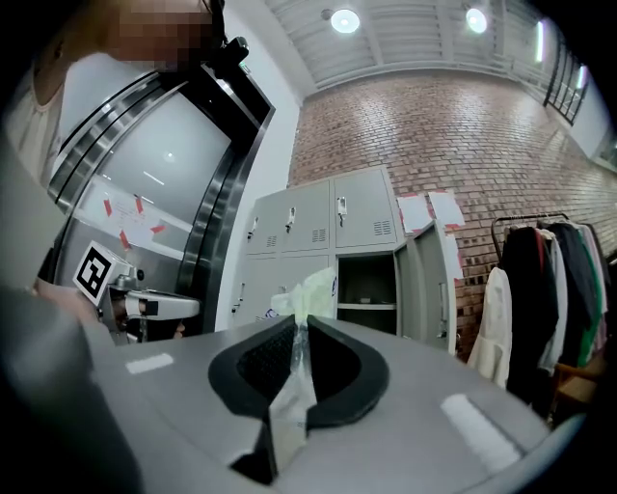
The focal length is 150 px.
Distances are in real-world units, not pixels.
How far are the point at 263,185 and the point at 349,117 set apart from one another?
1653mm

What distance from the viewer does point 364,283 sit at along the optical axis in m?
0.79

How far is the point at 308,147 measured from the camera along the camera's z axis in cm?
170.1

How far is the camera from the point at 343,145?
145.4 centimetres

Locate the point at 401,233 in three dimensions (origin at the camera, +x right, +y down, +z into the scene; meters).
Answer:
(0.385, -0.049, 0.543)

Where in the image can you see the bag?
(315, 290)

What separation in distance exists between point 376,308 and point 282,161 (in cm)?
169.0

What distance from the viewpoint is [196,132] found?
2.635ft

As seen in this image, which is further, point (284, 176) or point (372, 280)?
point (284, 176)

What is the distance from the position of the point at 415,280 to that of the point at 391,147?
1.45 meters

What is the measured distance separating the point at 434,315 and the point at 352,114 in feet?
8.08

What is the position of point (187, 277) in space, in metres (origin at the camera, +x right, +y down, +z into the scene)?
(-0.739, 0.198, 0.727)

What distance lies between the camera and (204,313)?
2.057 ft

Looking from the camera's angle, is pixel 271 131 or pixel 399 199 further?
pixel 271 131

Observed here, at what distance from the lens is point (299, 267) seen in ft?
2.26

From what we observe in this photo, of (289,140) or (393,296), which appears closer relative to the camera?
(393,296)

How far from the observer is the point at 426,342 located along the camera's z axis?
0.929ft

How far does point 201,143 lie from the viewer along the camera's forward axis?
2.811 feet
